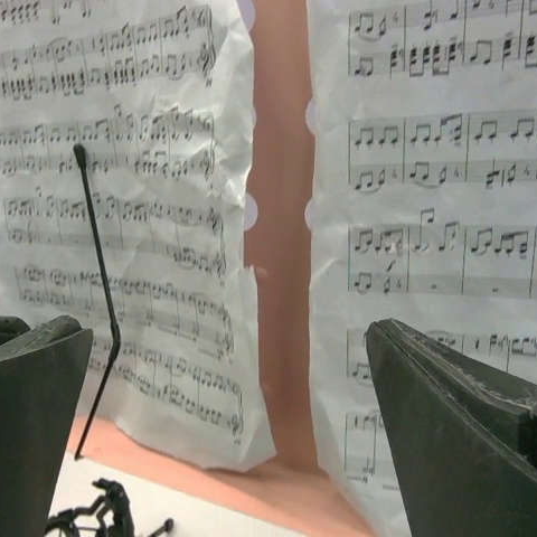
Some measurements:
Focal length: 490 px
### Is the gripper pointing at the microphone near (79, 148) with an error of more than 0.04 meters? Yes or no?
yes

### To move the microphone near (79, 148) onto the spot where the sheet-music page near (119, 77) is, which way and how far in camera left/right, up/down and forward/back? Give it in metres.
0.028 meters right, 0.028 meters up, 0.028 meters back

